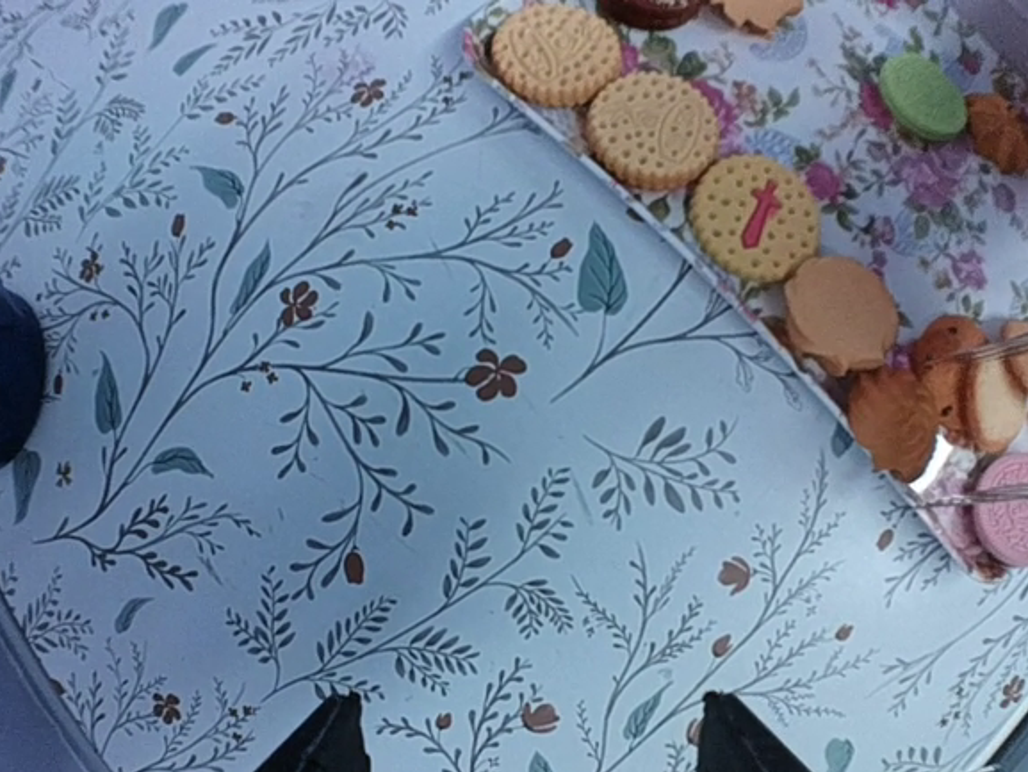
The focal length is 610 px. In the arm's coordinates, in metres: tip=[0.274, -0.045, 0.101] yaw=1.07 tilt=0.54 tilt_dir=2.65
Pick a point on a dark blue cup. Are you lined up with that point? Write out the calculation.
Dark blue cup: at (4, 330)
Going straight down, the gripper lands at: (535, 608)
Gap right in the image ≈ -0.208 m
Gap up in the image ≈ 0.094 m
Image right, in the arm's axes = (cos(yaw), sin(yaw)) = (cos(1.07), sin(1.07)) = (0.480, 0.877)
Image up, in the arm's axes = (-sin(yaw), cos(yaw)) = (-0.877, 0.480)
Move = gap right × image right + gap up × image up = -0.208 × (0.480, 0.877) + 0.094 × (-0.877, 0.480) = (-0.182, -0.137) m
Target = tip + move = (0.274, -0.045) + (-0.182, -0.137) = (0.092, -0.182) m
Length of the move = √((-0.182)² + (-0.137)²) = 0.228 m
Lined up (within 0.02 m)? 0.228 ≥ 0.02, so no
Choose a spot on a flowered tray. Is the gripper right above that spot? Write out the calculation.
Flowered tray: at (961, 236)
Going straight down, the gripper lands at: (535, 608)
Gap right in the image ≈ 0.175 m
Gap up in the image ≈ 0.137 m
Image right, in the arm's axes = (cos(yaw), sin(yaw)) = (cos(1.07), sin(1.07)) = (0.480, 0.877)
Image up, in the arm's axes = (-sin(yaw), cos(yaw)) = (-0.877, 0.480)
Move = gap right × image right + gap up × image up = 0.175 × (0.480, 0.877) + 0.137 × (-0.877, 0.480) = (-0.036, 0.219) m
Target = tip + move = (0.274, -0.045) + (-0.036, 0.219) = (0.238, 0.174) m
Length of the move = √((-0.036)² + 0.219²) = 0.222 m
Lined up (within 0.02 m)? 0.222 ≥ 0.02, so no
